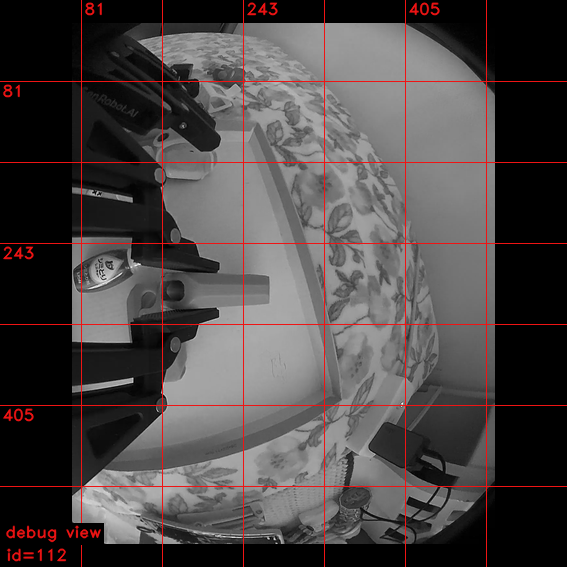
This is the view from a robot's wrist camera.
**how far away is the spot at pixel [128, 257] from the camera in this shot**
It's 4.6 in away.

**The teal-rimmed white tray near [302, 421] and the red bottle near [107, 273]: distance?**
My estimate is 7.5 in.

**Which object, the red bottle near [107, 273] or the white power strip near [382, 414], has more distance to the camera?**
The white power strip is the farther one.

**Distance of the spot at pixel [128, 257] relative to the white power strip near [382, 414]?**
approx 12.0 in

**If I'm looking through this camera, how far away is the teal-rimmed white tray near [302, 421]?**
It's about 5.5 in away.

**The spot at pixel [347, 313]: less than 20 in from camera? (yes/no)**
yes

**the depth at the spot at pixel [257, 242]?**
Looks like 6.8 in.

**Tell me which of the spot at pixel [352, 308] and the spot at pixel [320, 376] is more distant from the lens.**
The spot at pixel [352, 308] sits farther back.

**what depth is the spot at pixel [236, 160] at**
Looks like 7.0 in.

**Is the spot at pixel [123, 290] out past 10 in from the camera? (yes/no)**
no

